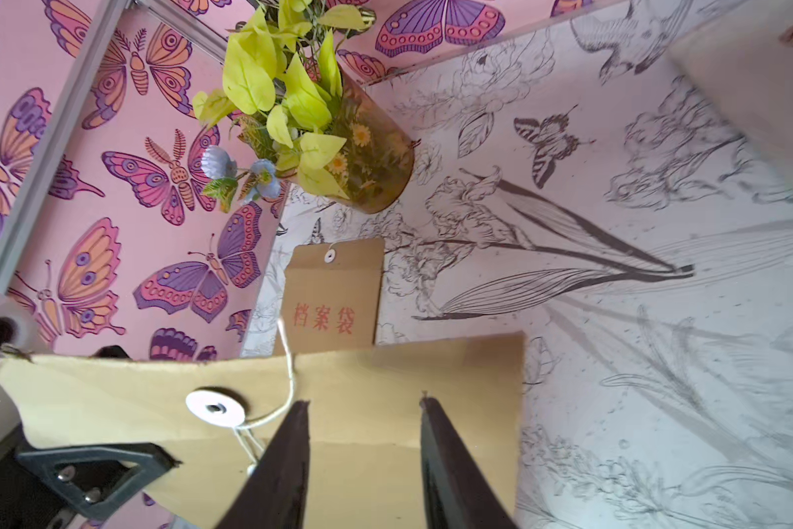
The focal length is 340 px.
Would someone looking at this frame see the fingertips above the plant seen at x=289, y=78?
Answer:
no
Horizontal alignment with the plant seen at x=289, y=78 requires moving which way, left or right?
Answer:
left
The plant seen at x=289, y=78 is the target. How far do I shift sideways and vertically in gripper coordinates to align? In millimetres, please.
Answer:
left: 91 millimetres, up: 59 millimetres
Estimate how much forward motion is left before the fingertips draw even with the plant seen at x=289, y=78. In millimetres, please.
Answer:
370 millimetres
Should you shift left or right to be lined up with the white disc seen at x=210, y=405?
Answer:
left
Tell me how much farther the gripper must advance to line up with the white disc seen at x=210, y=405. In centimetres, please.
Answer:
3.1 centimetres
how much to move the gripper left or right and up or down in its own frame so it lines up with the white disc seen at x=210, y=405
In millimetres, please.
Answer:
left: 64 millimetres, down: 35 millimetres
